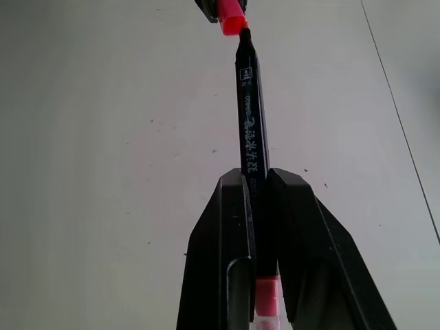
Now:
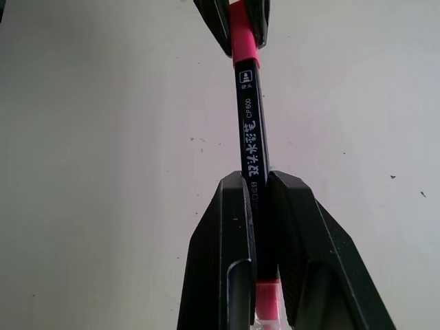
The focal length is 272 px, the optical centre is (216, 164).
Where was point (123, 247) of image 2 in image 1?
[72, 202]
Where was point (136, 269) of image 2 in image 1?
[82, 221]
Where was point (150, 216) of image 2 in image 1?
[100, 180]
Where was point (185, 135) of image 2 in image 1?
[138, 119]
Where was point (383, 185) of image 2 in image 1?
hidden
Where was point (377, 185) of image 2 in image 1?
hidden
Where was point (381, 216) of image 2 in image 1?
hidden
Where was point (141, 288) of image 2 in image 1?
[84, 236]
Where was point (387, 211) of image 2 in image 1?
hidden
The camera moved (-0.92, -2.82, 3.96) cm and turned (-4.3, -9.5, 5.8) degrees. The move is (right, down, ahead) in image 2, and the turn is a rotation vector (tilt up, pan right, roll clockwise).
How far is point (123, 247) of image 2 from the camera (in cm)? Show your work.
Match in image 1: (72, 202)
Lens distortion: small
Without the rotation = (72, 202) rotated by (4.3, 9.5, -5.8) degrees = (130, 191)
Disparity in y = 191 - 247 = -56 px
Pixels from centre = 191 - 164 = 27 px
Depth = (focal length * move down - pixels from centre * move ahead) / disparity = (272 * (-2.82) - 27 * 3.96) / (-56) = (-767.04 - 106.92) / (-56) = -873.96 / (-56) = 15.6 cm
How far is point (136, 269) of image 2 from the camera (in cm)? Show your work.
Match in image 1: (82, 221)
Lens distortion: small
Without the rotation = (82, 221) rotated by (4.3, 9.5, -5.8) degrees = (140, 207)
Disparity in y = 207 - 269 = -62 px
Pixels from centre = 207 - 164 = 43 px
Depth = (focal length * move down - pixels from centre * move ahead) / disparity = (272 * (-2.82) - 43 * 3.96) / (-62) = (-767.04 - 170.28) / (-62) = -937.32 / (-62) = 15.1 cm
